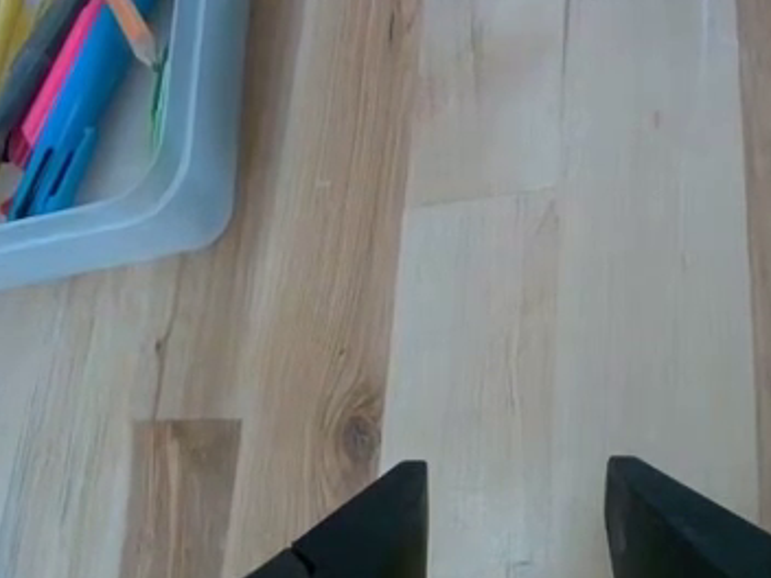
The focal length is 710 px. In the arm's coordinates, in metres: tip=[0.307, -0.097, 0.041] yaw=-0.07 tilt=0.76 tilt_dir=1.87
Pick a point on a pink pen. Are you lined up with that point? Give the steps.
Pink pen: pixel (25, 136)
Going straight down, the gripper lands at: (581, 533)
Offset right in the picture ≈ -0.181 m
Offset up in the picture ≈ 0.140 m
Picture right, in the arm's axes = (cos(yaw), sin(yaw)) = (cos(-0.07), sin(-0.07)) = (0.998, -0.070)
Picture up, in the arm's axes = (-sin(yaw), cos(yaw)) = (0.070, 0.998)
Move = offset right × picture right + offset up × picture up = -0.181 × (0.998, -0.070) + 0.140 × (0.070, 0.998) = (-0.171, 0.152) m
Goal = tip + move = (0.307, -0.097) + (-0.171, 0.152) = (0.136, 0.055) m
Distance to move = √((-0.171)² + 0.152²) = 0.229 m
Lined up (within 0.02 m)? 0.229 ≥ 0.02, so no
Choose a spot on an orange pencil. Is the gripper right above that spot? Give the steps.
Orange pencil: pixel (136, 47)
Going straight down, the gripper lands at: (581, 533)
Offset right in the picture ≈ -0.135 m
Offset up in the picture ≈ 0.161 m
Picture right, in the arm's axes = (cos(yaw), sin(yaw)) = (cos(-0.07), sin(-0.07)) = (0.998, -0.070)
Picture up, in the arm's axes = (-sin(yaw), cos(yaw)) = (0.070, 0.998)
Move = offset right × picture right + offset up × picture up = -0.135 × (0.998, -0.070) + 0.161 × (0.070, 0.998) = (-0.123, 0.170) m
Goal = tip + move = (0.307, -0.097) + (-0.123, 0.170) = (0.184, 0.073) m
Distance to move = √((-0.123)² + 0.170²) = 0.210 m
Lined up (within 0.02 m)? 0.210 ≥ 0.02, so no
